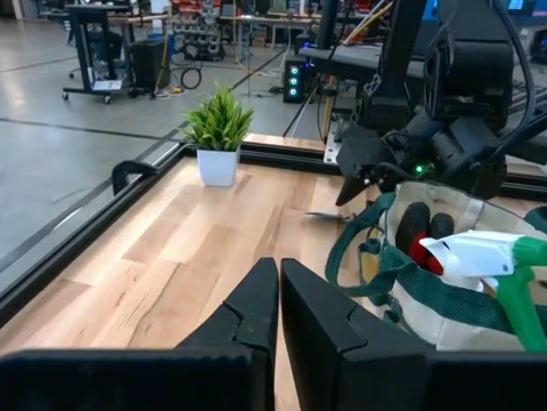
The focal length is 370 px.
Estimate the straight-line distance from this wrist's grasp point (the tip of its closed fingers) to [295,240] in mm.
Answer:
411

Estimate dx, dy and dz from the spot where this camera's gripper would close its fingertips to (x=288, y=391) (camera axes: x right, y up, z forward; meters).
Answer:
(0.011, -0.141, 0.210)

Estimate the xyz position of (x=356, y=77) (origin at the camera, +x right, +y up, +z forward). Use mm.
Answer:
(225, 354, 1040)

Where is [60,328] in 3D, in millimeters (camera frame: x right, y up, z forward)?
(-215, -124, 354)

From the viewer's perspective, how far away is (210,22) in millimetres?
5006

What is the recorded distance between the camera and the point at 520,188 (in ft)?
2.22

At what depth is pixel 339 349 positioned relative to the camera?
6.1 centimetres

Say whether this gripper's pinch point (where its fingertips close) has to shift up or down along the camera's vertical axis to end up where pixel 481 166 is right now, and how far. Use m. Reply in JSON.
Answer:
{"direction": "up", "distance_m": 0.058}

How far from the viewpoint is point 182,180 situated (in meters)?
0.65

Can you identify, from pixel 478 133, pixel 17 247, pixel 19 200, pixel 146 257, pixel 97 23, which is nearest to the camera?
pixel 478 133

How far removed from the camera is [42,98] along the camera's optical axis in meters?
3.98

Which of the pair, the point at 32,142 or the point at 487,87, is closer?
the point at 487,87

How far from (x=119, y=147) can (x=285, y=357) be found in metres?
2.97

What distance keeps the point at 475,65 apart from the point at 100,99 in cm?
440.5

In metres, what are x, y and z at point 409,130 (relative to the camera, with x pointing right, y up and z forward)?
(0.160, 0.088, 0.450)

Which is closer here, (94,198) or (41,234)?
(41,234)

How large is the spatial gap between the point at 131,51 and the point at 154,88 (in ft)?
1.50

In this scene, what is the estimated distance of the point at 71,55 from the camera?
536.3 centimetres

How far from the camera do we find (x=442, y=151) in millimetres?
403

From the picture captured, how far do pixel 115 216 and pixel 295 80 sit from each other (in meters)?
3.70

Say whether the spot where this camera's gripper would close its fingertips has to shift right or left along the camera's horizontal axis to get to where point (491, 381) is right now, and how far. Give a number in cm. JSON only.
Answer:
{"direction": "right", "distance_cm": 2.0}

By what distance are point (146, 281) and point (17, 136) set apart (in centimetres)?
341.2

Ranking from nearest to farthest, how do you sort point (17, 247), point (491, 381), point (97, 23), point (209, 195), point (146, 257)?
point (491, 381) → point (146, 257) → point (209, 195) → point (17, 247) → point (97, 23)

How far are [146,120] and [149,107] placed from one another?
1.441 feet

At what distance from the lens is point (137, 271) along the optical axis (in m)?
0.44

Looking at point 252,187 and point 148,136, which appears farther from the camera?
point 148,136

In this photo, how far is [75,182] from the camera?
2414 mm
